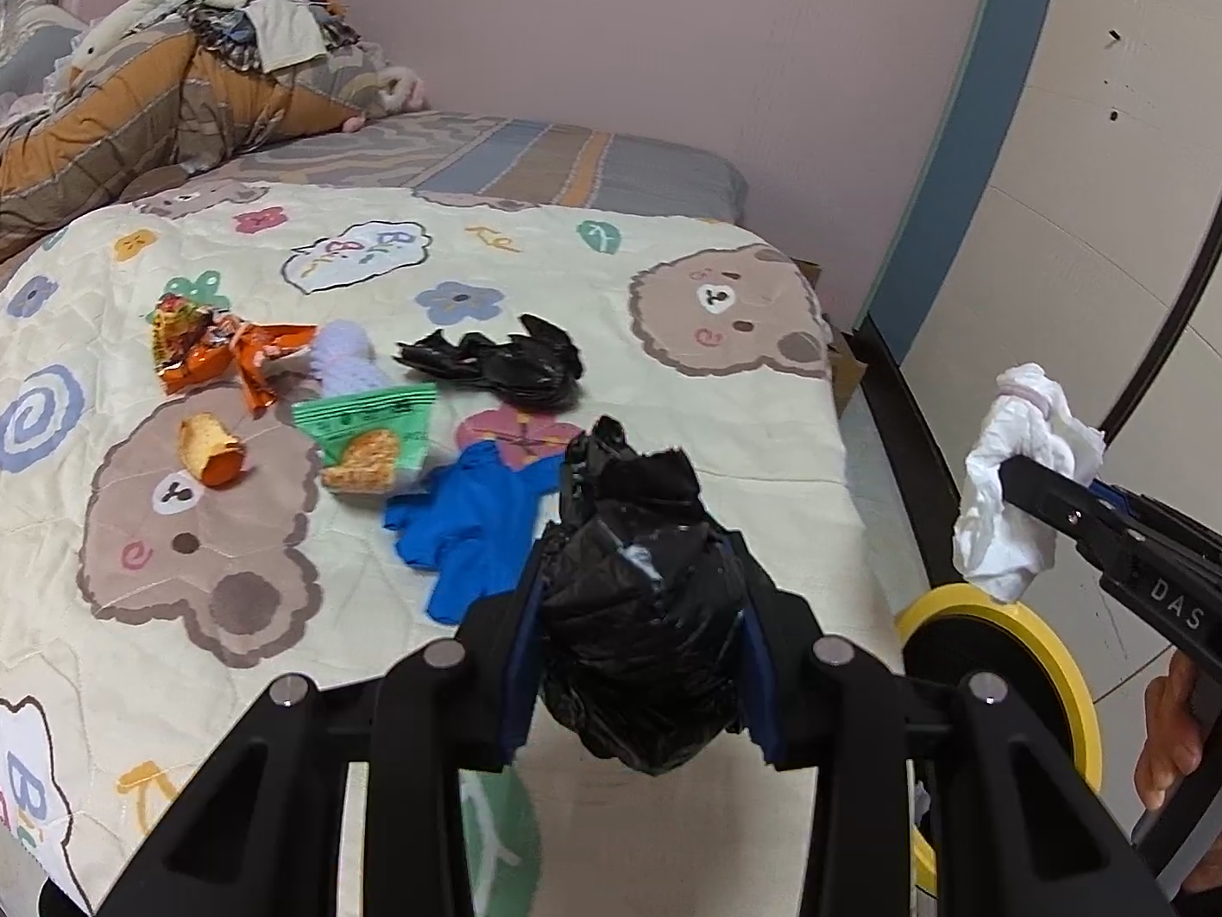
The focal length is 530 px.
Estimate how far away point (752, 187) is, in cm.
156.7
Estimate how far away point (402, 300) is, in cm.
42.5
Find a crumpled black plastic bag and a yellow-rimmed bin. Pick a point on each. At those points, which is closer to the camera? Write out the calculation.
Crumpled black plastic bag: at (636, 604), depth ~ 9.0 cm
Yellow-rimmed bin: at (1033, 656), depth ~ 34.9 cm
Depths: 9.0 < 34.9
Closer: crumpled black plastic bag
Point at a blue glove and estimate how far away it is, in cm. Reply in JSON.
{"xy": [472, 527], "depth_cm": 24.1}
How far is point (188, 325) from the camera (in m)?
0.27
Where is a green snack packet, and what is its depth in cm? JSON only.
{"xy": [368, 440], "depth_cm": 23.7}
